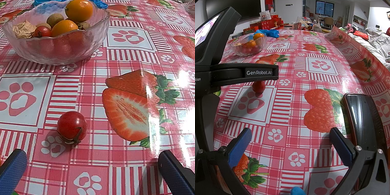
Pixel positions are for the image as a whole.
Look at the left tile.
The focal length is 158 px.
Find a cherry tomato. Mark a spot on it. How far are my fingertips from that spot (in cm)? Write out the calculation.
Where the fingertips would meet: pixel (91, 146), depth ≈ 13.1 cm
Cherry tomato: pixel (71, 126), depth ≈ 10.9 cm
Forward = object depth - fingertip depth = 10.9 - 13.1 = -2.2 cm
Right of the fingertips ≈ -1.4 cm
Down from the fingertips ≈ -2.0 cm
Distance = sqrt(forward^2 + right^2 + down^2) = sqrt((-2.2)^2 + (-1.4)^2 + (-2.0)^2) = 3.3 cm
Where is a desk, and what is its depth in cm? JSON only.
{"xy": [141, 176], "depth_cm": 10.5}
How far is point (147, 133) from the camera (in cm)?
12.6
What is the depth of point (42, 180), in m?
0.103
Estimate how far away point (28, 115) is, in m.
0.137
